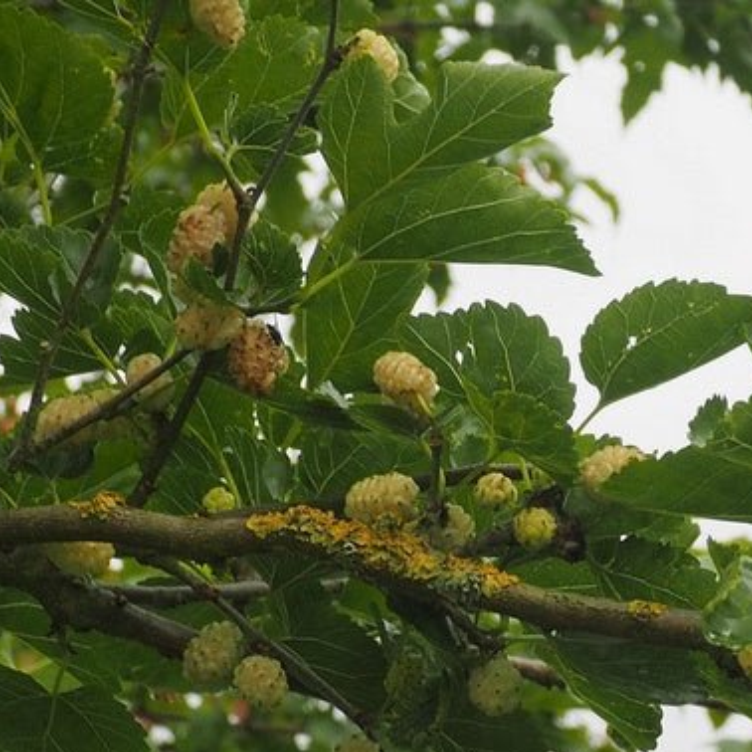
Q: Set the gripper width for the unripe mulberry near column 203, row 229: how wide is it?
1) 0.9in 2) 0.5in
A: 2
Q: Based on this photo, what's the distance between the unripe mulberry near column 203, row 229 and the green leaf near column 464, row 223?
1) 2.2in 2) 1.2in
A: 1
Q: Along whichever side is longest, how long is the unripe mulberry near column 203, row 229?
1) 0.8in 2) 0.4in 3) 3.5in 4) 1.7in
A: 1
